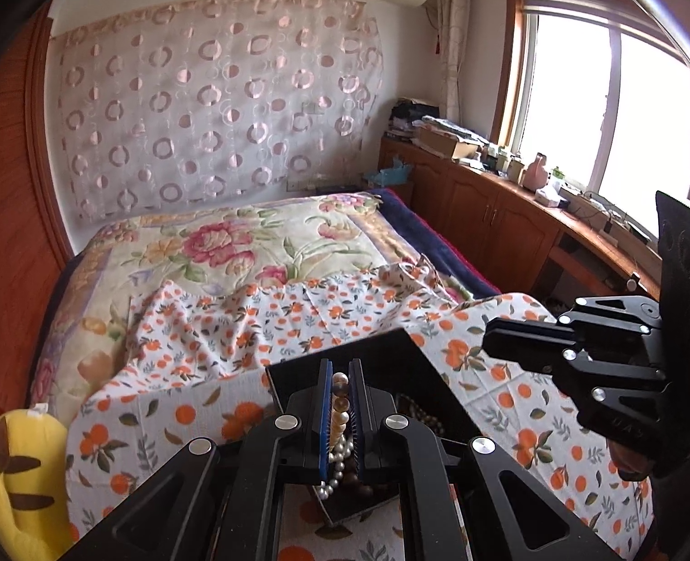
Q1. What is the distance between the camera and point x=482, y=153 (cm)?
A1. approximately 153.8 cm

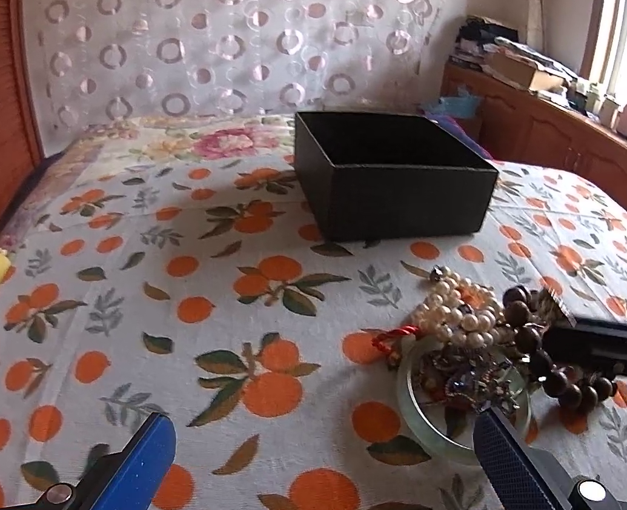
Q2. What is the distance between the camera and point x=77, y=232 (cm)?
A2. approximately 25.8 cm

